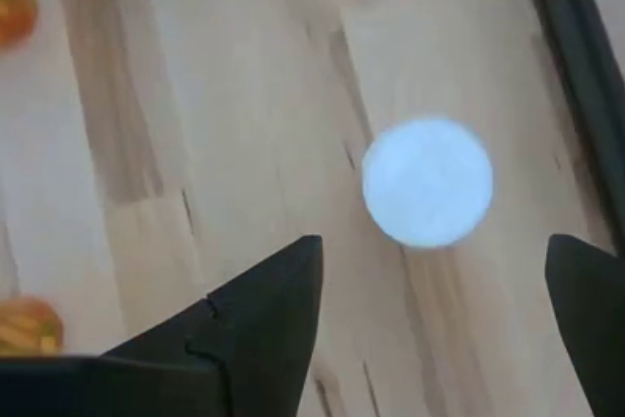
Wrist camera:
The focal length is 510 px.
* **object width the white cap @ [425, 166]:** 1.7 inches
